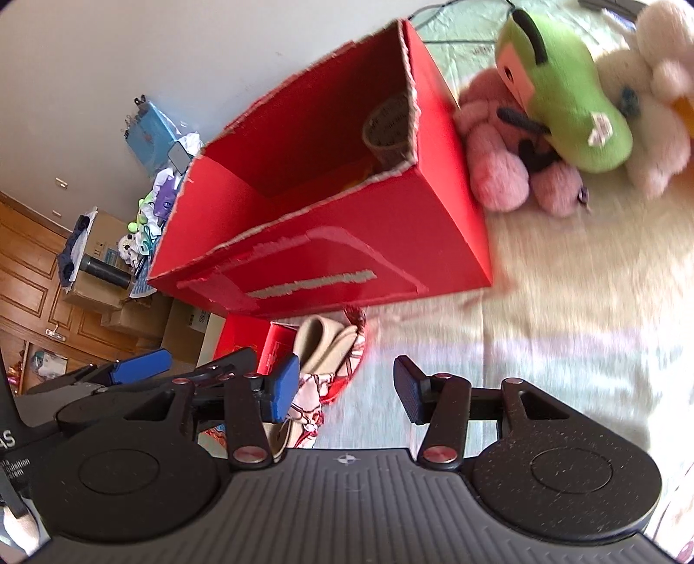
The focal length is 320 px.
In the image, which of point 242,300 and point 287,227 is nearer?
point 287,227

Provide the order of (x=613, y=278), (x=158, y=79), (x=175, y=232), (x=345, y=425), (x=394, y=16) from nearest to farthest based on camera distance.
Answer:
(x=613, y=278) < (x=345, y=425) < (x=175, y=232) < (x=394, y=16) < (x=158, y=79)

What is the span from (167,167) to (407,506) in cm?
103.1

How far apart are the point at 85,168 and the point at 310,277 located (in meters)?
1.49

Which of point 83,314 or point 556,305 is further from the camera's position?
point 83,314

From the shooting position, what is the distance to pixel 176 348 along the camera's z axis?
1.24m

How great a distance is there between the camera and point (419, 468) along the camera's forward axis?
51 mm

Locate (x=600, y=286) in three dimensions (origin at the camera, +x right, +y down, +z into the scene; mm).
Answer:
(163, 4, 162)

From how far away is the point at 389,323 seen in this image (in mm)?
250

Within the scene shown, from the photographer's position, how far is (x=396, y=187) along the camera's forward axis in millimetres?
133

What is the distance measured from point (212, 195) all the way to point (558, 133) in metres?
0.36

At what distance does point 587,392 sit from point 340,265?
0.18m

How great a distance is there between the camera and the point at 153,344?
50.09 inches

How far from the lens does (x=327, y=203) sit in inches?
5.78

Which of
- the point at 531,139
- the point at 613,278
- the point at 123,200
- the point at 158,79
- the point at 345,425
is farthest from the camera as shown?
the point at 123,200

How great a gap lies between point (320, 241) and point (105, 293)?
123.0 cm

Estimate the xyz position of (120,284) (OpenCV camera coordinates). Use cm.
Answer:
(-78.4, 1.6, 90.9)

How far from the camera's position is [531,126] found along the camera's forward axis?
158 mm

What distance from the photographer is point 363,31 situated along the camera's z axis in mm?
517

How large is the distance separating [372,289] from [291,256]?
0.07m

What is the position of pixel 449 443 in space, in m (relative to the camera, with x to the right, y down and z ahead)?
(0.021, 0.033, 0.058)

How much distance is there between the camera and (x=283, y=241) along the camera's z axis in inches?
7.08

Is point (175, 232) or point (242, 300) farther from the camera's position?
point (175, 232)
